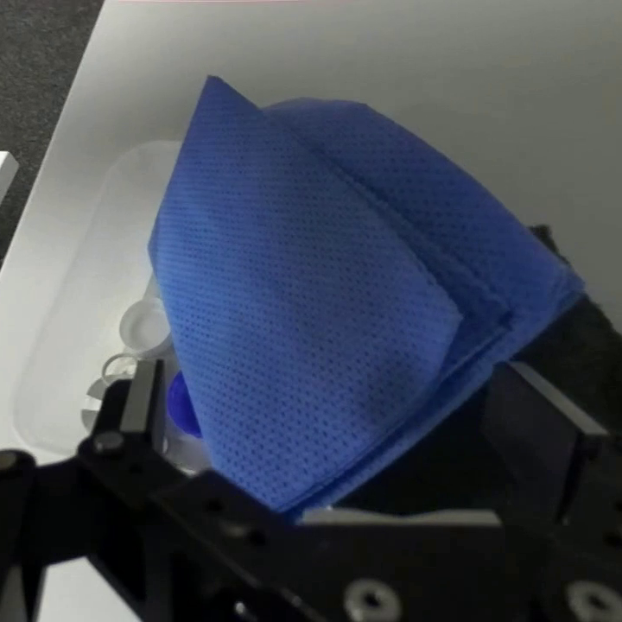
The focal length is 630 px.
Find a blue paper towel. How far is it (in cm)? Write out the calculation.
Position in the image: (339, 251)
Opposite edges: (192, 397), (430, 147)
Size in the image = √((430 - 192)² + (397 - 147)²) = 345 px
Physical size ≈ 13.1 cm
Depth = focal length × physical size / size in the image = 630 × 13.1 / 345 = 23.9 cm
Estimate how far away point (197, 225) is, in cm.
30.3
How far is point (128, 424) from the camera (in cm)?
12.6
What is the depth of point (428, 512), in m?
0.257
